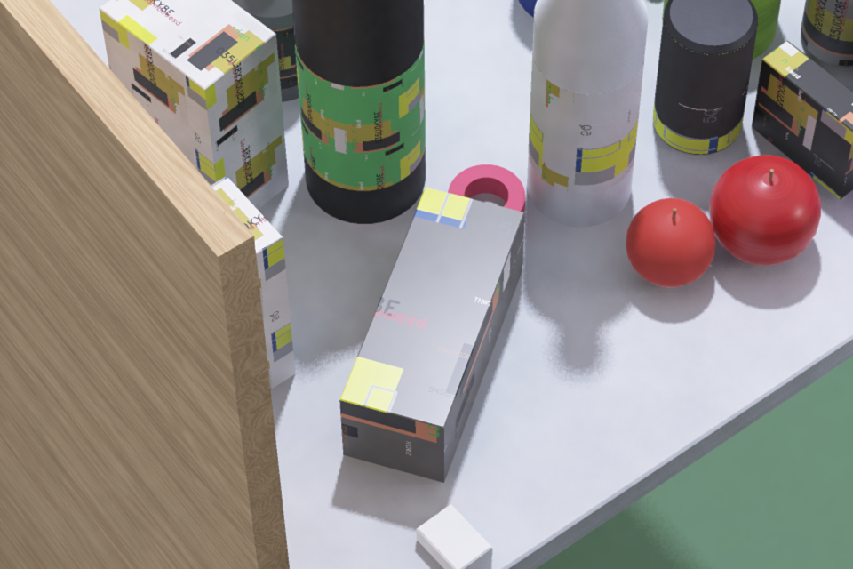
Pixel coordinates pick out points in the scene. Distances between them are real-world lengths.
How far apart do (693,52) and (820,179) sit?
0.150 metres

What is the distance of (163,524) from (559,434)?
11.87 inches

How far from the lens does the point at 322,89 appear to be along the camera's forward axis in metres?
1.697

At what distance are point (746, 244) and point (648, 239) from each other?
0.227ft

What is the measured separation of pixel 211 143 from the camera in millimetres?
1714

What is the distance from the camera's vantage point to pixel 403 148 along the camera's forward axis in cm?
175.6

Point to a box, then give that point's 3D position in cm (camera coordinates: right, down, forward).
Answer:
(433, 335), at (0.4, 3.4, 167.0)

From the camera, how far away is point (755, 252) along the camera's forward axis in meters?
1.749

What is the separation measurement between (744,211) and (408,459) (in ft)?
0.956

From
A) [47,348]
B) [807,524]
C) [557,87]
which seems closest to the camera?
[47,348]

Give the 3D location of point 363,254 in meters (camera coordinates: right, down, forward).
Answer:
(-0.045, -0.021, 1.796)

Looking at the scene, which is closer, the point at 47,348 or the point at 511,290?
the point at 47,348

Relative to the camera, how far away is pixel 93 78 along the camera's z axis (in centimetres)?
121.7

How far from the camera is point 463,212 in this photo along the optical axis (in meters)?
1.728

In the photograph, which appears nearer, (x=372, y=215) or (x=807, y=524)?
(x=372, y=215)

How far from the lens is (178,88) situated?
169.6 cm

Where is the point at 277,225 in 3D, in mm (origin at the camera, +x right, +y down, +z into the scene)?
(-107, -42, 1811)

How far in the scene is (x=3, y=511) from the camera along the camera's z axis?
203.2cm
